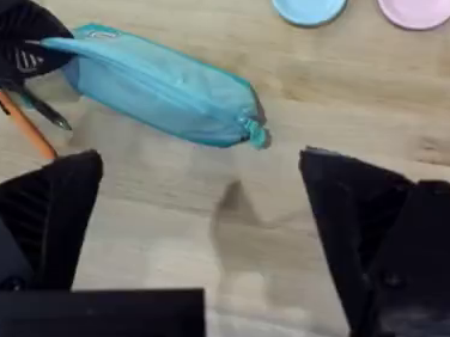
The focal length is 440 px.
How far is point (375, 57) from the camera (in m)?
0.458
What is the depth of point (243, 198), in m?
0.452
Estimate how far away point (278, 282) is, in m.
0.430
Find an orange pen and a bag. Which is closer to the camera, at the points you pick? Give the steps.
Orange pen: at (13, 111), depth ≈ 50.8 cm
Bag: at (170, 91), depth ≈ 39.0 cm
Comparison: 39.0 < 50.8
Closer: bag
